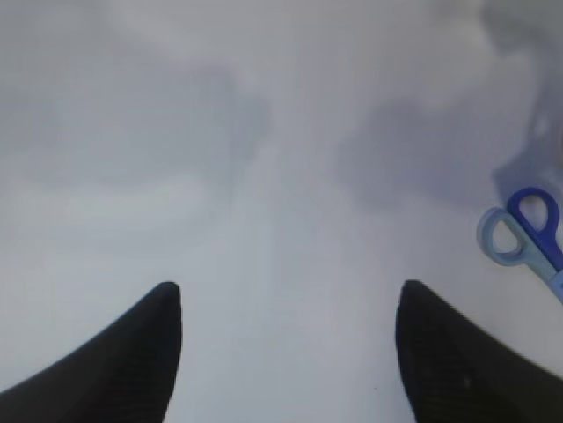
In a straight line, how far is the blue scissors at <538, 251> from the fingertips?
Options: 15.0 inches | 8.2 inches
8.2 inches
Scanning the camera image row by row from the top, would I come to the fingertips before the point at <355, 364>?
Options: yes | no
yes
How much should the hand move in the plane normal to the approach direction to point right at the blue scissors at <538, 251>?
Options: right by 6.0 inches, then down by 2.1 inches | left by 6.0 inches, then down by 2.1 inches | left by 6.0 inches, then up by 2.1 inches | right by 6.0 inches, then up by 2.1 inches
right by 6.0 inches, then down by 2.1 inches
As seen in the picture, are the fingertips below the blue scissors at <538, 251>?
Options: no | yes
yes
